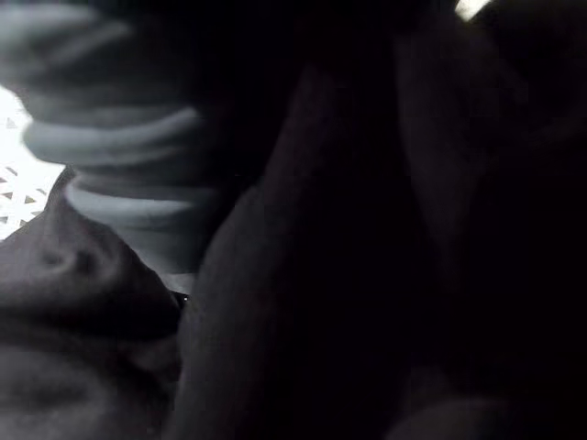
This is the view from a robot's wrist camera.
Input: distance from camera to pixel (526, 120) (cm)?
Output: ~7cm
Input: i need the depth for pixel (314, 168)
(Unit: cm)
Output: ~6cm
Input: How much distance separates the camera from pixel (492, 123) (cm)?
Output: ~7cm
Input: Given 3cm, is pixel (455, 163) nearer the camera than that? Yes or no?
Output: no
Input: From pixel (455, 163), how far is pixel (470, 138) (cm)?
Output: ~1cm
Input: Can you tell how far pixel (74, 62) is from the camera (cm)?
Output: ~7cm
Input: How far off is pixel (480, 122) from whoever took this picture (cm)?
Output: ~7cm
